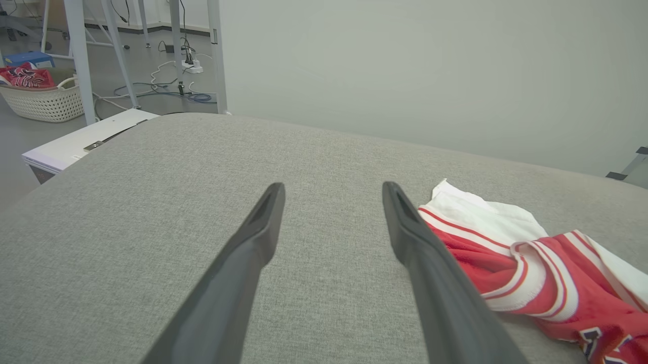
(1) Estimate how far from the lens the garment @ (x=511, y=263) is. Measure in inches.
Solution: Approx. 8.4 in.
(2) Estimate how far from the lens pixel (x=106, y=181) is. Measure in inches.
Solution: Approx. 10.6 in.
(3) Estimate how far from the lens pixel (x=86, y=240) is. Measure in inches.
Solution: Approx. 8.1 in.
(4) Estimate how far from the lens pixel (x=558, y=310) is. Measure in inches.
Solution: Approx. 6.9 in.
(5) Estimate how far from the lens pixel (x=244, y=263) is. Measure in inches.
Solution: Approx. 2.7 in.
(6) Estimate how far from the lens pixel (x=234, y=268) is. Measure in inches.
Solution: Approx. 2.6 in.
